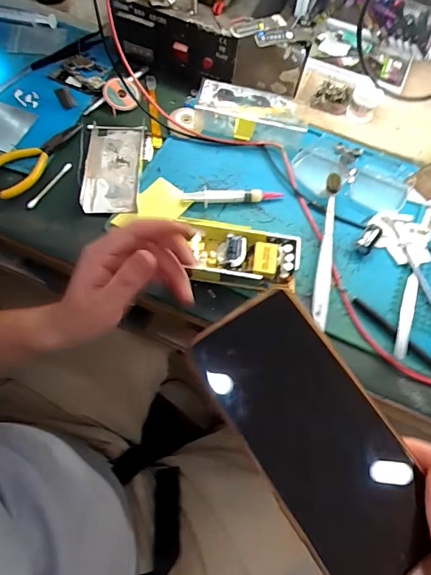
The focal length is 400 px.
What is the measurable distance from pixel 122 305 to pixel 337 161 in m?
0.33

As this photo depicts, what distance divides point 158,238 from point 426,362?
28.2 centimetres

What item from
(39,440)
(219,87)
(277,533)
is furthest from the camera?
(277,533)

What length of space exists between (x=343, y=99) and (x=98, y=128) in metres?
0.32

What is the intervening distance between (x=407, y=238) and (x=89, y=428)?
18.09 inches

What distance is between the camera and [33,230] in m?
0.43

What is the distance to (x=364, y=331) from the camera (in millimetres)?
397

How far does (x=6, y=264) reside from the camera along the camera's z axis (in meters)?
0.56

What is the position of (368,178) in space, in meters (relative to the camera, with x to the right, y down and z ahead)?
(0.183, -0.131, 0.478)

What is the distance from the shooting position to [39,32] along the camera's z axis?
0.55 metres

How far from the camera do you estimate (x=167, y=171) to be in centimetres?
47.4

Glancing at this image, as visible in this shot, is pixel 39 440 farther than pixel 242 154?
No

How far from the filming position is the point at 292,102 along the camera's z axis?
0.48 metres

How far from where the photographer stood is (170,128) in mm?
486

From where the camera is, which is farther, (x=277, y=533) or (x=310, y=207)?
(x=277, y=533)

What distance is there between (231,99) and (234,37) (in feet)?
0.21

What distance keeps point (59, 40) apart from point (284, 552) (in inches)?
29.38

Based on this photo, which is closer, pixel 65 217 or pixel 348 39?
pixel 65 217

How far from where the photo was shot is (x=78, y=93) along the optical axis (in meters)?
0.51

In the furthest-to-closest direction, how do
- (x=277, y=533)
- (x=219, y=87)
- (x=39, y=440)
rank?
1. (x=277, y=533)
2. (x=219, y=87)
3. (x=39, y=440)

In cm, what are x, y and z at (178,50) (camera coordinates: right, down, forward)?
(-4.5, -28.7, 48.4)

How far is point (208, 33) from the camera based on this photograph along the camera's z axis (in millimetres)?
451

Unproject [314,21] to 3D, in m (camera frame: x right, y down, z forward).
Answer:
(0.144, -0.387, 0.580)
